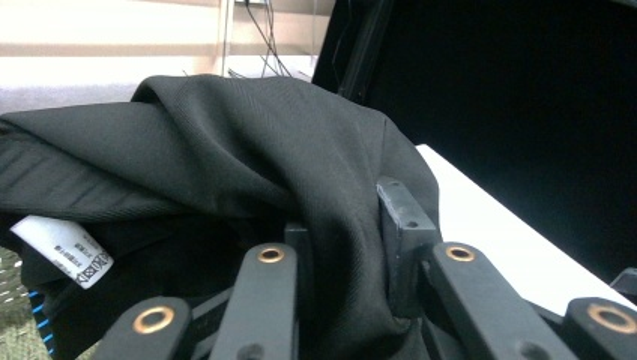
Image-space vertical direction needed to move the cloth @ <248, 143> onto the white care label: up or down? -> down
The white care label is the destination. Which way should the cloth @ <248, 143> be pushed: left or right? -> left
